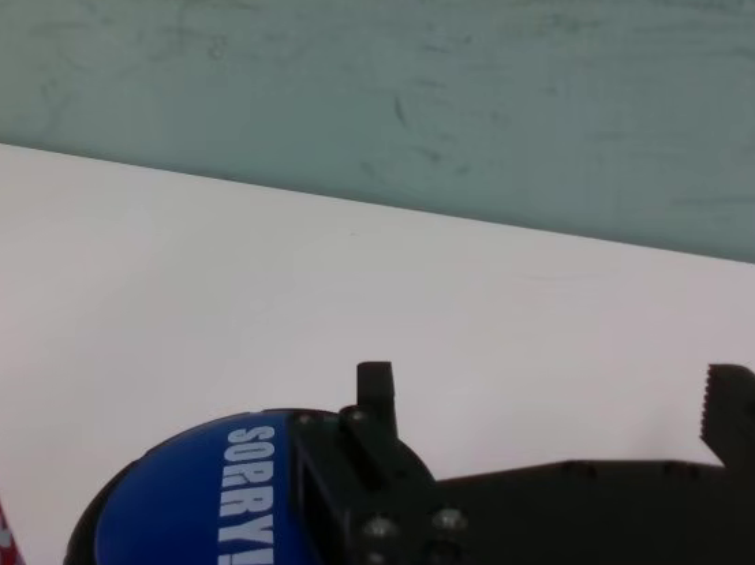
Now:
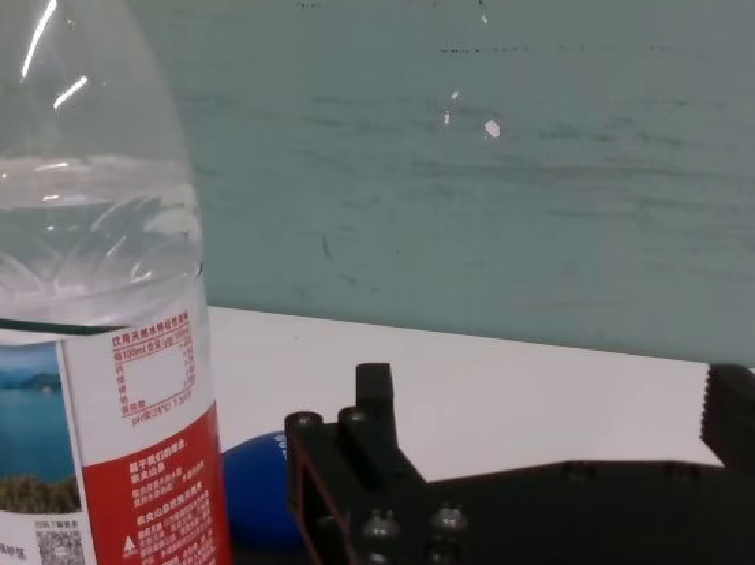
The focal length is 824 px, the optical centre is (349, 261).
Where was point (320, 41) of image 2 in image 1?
out of view
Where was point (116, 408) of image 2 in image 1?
out of view
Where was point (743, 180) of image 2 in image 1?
out of view
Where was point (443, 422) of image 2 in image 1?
[531, 381]
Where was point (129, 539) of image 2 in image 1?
out of view
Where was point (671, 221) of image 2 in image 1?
out of view
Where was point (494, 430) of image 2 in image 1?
[611, 401]
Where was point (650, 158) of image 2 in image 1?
out of view
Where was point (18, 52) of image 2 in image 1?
out of view
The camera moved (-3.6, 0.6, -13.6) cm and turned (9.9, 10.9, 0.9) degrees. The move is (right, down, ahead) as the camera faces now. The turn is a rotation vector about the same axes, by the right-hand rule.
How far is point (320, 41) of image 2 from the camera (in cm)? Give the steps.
In image 1: out of view, so can't triangulate
Depth by eye: about 47.9 cm
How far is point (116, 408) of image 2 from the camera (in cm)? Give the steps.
In image 1: out of view, so can't triangulate
Depth by eye: about 18.5 cm
